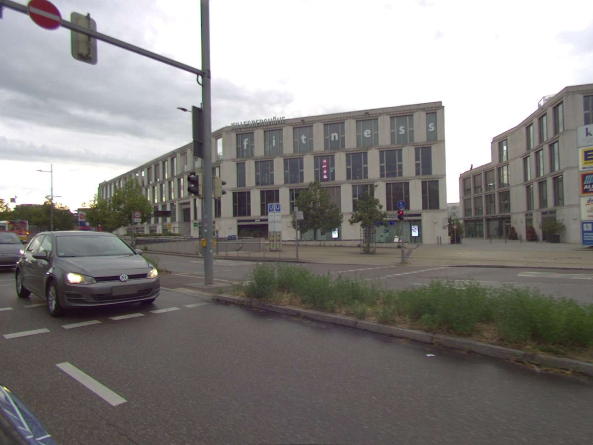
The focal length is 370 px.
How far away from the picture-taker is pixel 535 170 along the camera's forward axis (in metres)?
47.5

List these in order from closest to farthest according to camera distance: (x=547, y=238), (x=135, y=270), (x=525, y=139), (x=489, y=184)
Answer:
(x=135, y=270) < (x=547, y=238) < (x=525, y=139) < (x=489, y=184)

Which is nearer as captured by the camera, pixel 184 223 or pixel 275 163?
pixel 275 163

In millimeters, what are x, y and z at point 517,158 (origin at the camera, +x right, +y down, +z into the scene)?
(32226, -9128, 53005)

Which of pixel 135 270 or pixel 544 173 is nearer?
pixel 135 270

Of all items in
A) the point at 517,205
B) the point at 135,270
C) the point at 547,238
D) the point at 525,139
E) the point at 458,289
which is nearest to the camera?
the point at 135,270

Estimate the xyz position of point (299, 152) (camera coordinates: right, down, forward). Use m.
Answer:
(0.43, -9.02, 49.03)

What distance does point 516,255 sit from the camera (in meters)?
23.6

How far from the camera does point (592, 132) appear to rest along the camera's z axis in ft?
92.7

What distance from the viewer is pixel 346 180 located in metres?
46.8

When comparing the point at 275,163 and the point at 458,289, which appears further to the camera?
the point at 275,163

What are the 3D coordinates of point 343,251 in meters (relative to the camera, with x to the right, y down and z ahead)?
(3.82, 2.28, 29.87)

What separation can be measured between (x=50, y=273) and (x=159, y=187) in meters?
68.8

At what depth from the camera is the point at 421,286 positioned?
33.4 ft

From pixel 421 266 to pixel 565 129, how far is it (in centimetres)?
3269

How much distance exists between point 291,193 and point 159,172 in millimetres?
33582

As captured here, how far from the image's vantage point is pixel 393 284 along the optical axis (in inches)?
418

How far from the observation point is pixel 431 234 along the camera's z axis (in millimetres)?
42891

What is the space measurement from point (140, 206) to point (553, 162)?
45833mm

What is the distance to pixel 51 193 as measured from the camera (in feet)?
168

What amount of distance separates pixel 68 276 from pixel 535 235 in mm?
52737

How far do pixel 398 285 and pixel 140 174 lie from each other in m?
79.4

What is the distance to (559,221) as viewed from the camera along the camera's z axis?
4035cm
